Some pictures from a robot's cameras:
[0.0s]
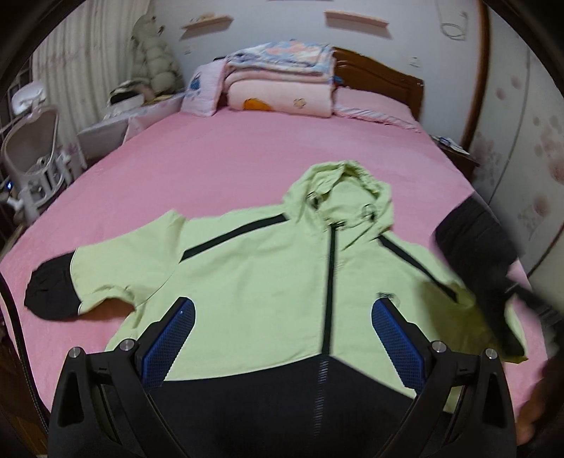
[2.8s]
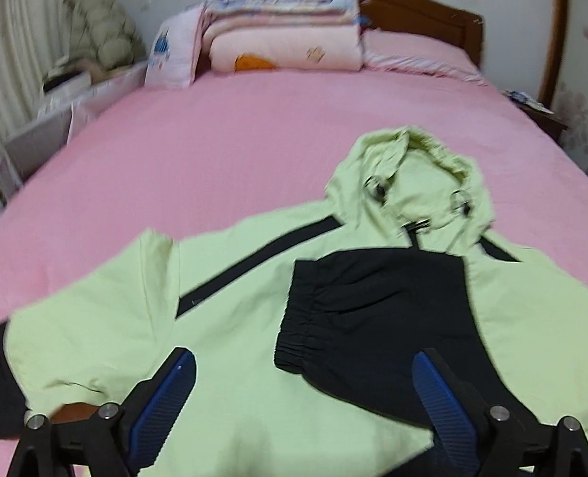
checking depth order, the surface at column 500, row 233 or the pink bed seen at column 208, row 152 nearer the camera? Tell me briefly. Closer: the surface at column 500, row 233
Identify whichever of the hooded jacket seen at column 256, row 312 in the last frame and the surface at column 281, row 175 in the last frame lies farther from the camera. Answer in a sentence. That would be the surface at column 281, row 175 in the last frame.
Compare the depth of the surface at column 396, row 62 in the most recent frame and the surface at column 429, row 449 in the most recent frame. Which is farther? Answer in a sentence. The more distant is the surface at column 396, row 62 in the most recent frame.
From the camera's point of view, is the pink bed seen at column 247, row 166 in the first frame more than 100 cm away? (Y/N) N.
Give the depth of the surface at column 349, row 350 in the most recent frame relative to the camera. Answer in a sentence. The camera is 22.6 cm from the surface at column 349, row 350 in the most recent frame.
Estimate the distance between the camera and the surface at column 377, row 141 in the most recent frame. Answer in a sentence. The depth is 45.5 cm.
